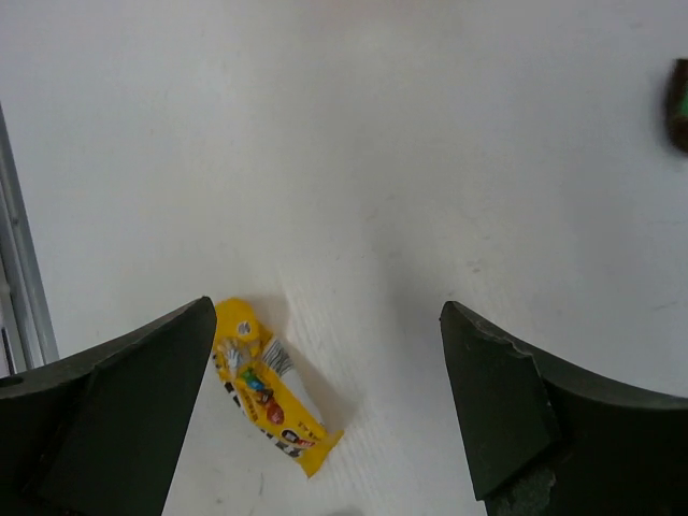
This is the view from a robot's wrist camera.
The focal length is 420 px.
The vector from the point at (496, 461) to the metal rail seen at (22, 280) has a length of 40.9 cm.
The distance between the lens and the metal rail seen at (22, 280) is 35.9 cm.
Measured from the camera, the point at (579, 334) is 26.8 cm away.
